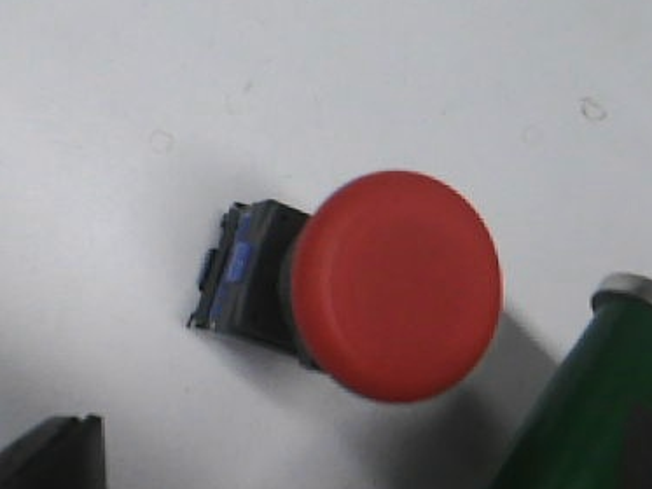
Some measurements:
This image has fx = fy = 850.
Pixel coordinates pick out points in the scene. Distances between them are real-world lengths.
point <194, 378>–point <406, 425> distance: 58 mm.
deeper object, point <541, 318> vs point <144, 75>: Point <541, 318>.
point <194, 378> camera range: 206 mm.
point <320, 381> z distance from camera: 218 mm.
